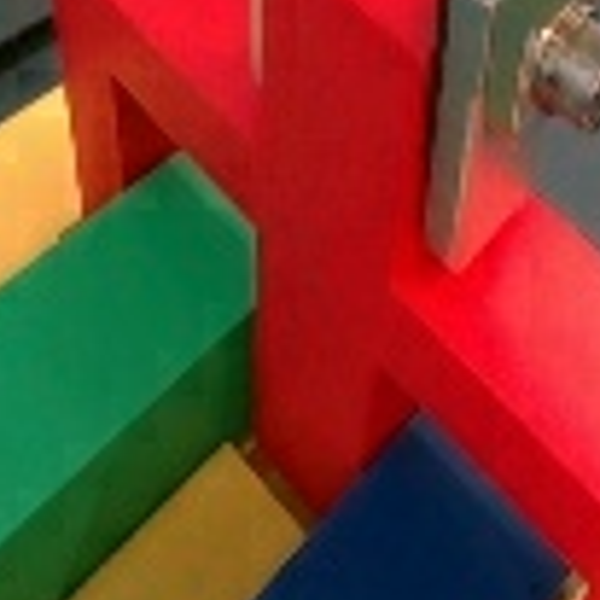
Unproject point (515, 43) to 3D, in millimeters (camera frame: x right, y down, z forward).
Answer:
(27, -24, 114)

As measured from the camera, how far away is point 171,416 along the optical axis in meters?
0.181

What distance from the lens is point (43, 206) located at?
9.25 inches

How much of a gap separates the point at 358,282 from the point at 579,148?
22.3 centimetres

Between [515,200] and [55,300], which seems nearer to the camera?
[515,200]

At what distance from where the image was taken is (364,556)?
15.9cm

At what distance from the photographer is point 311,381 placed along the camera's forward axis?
0.181 m

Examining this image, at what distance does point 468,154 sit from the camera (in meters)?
0.122

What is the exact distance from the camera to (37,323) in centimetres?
18.1

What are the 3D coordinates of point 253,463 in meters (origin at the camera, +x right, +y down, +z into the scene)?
(-0.011, 0.029, 0.214)

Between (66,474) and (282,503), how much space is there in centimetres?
5.9

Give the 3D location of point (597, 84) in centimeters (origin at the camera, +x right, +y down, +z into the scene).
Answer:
(3.8, -2.1, 11.5)

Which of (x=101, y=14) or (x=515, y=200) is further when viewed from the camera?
(x=101, y=14)

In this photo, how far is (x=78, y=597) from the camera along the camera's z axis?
18.5cm

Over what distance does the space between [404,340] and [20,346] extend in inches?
3.02

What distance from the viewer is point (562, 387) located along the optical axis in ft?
0.444

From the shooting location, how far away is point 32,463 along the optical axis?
0.165 m

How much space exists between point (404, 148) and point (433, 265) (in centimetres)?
2.0

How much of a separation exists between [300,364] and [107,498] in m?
0.042
